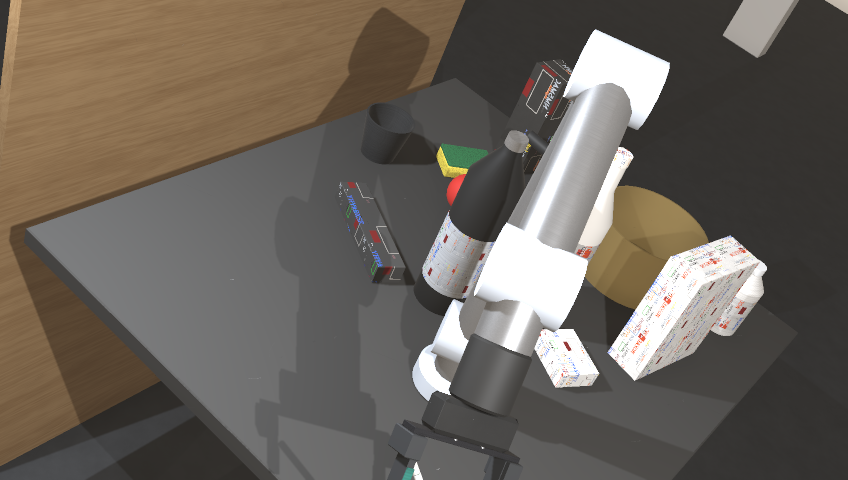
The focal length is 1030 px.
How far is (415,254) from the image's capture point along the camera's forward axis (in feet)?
5.440

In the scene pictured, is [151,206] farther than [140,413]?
No

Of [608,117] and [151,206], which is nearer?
[608,117]

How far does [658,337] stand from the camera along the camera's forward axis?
1.558 metres

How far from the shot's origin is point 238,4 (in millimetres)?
1542

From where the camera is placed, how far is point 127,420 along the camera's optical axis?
6.634 ft

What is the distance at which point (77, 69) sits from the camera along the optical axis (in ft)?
4.494

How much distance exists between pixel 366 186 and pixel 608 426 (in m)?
0.543

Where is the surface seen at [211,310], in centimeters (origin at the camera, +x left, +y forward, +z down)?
(29.0, 141.0, 9.6)

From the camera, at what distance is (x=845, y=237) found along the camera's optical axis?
3654 mm

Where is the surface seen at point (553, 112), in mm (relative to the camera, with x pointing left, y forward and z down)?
(-234, 1870, -231)

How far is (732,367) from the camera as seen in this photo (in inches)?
67.88

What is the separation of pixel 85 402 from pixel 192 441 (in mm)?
223

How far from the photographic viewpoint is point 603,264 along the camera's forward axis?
1735mm

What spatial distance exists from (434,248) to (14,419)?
2.711 feet

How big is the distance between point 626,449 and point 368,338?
0.404 meters

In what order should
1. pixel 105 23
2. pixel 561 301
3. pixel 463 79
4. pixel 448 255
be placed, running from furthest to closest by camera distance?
pixel 463 79 → pixel 448 255 → pixel 105 23 → pixel 561 301
